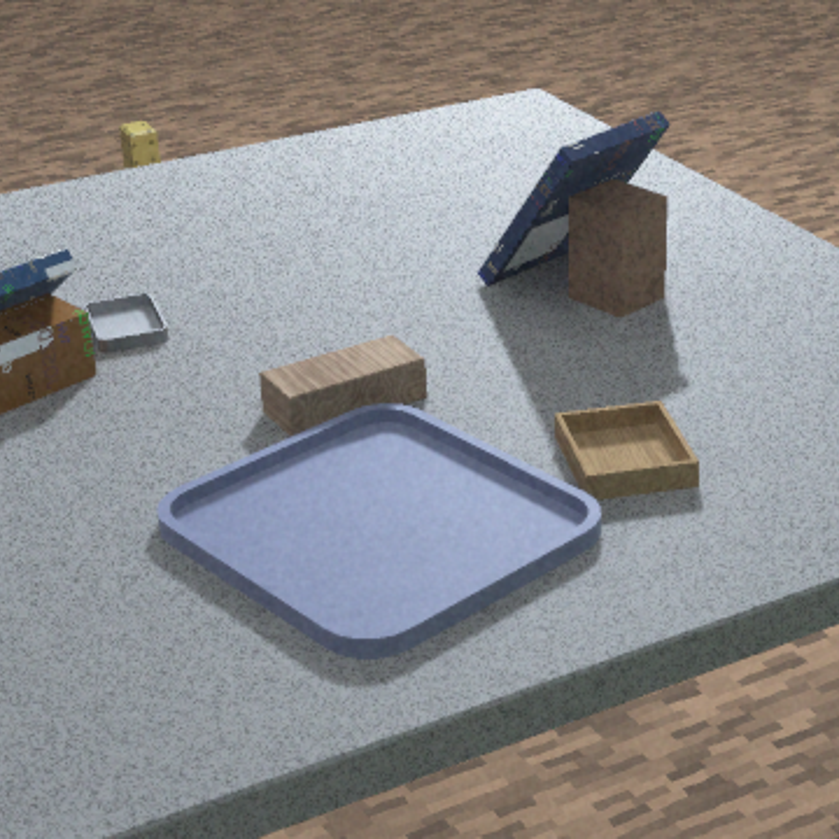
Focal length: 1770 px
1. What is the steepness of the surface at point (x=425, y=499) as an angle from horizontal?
0°
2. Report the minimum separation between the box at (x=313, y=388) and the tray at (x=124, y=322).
12.7 cm
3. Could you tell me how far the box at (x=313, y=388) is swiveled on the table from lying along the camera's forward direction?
62°
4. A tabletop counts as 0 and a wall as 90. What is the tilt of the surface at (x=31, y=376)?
90°
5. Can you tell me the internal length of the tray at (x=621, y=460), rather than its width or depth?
6.8 cm
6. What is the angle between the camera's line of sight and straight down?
62°
